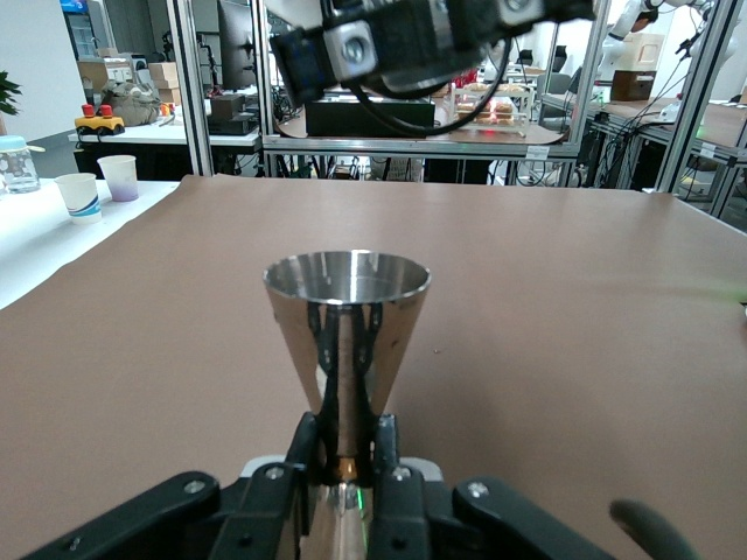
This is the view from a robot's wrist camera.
Q: In a pixel editor, which arrow, right or left, would you hold to drag a marker placed on the cup over to the metal jigger?
(1) right
(2) left
A: (1) right
Q: From the camera's angle, does the metal jigger head right if it's pushed away from the cup?
(1) no
(2) yes
A: (2) yes
Q: With y measured upward from the image's bottom edge, which of the cup or the metal jigger comes first when sorting by y ascending?
(1) the metal jigger
(2) the cup
A: (1) the metal jigger
Q: Reading the picture as a north-up map, is the metal jigger further south than the cup?
(1) yes
(2) no
A: (1) yes
Q: With two side-by-side cameras at this spot, which would have the smaller pixel offset between views: the cup or the metal jigger?
(1) the metal jigger
(2) the cup
A: (2) the cup
